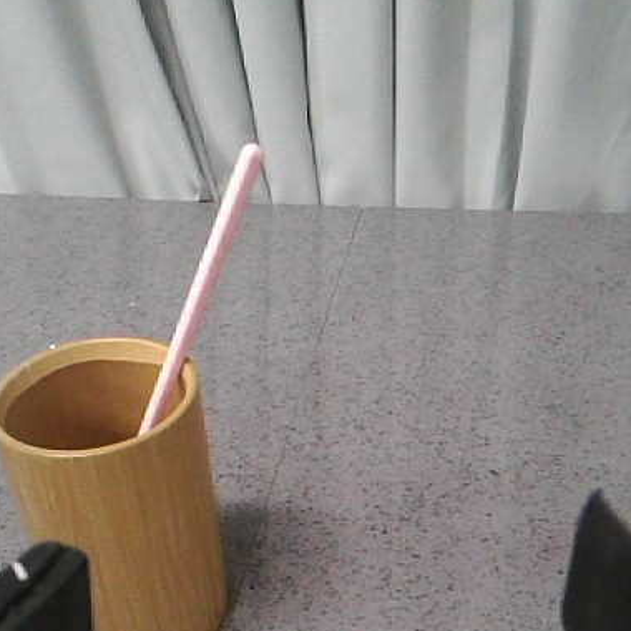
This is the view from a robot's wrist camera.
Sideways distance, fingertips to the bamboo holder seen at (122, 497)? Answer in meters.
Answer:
left by 0.073 meters
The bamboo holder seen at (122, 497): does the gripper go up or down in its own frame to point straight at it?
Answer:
down
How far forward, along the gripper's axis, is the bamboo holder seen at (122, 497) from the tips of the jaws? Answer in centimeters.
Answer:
approx. 17.2 centimeters
